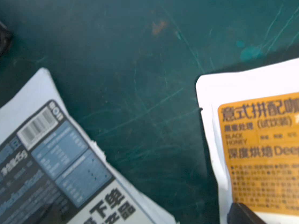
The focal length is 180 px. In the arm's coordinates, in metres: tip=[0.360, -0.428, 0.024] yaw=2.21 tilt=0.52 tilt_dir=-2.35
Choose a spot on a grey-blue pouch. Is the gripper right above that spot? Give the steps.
Grey-blue pouch: pixel (45, 170)
Where the gripper would land: (146, 195)
Offset right in the image ≈ -0.055 m
Offset up in the image ≈ 0.013 m
Image right, in the arm's axes = (cos(yaw), sin(yaw)) = (cos(2.21), sin(2.21)) = (-0.597, 0.803)
Image up, in the arm's axes = (-sin(yaw), cos(yaw)) = (-0.803, -0.597)
Move = offset right · image right + offset up · image up = -0.055 · (-0.597, 0.803) + 0.013 · (-0.803, -0.597) = (0.022, -0.052) m
Goal = tip + move = (0.360, -0.428) + (0.022, -0.052) = (0.382, -0.480) m
Distance to move = √(0.022² + (-0.052)²) = 0.056 m
Lined up (within 0.02 m)? 0.056 ≥ 0.02, so no
